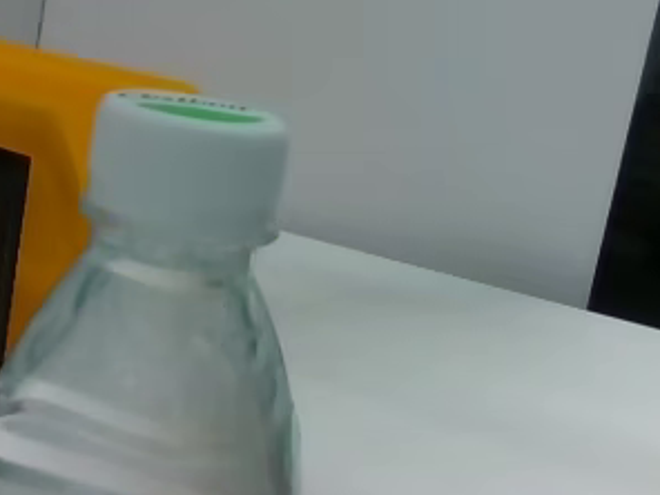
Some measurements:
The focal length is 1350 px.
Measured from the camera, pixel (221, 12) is 90.3 centimetres away.
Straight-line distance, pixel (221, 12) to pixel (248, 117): 70.4 centimetres.
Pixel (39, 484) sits 20.7 centimetres from the camera.
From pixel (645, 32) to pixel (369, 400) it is 35.9 centimetres.
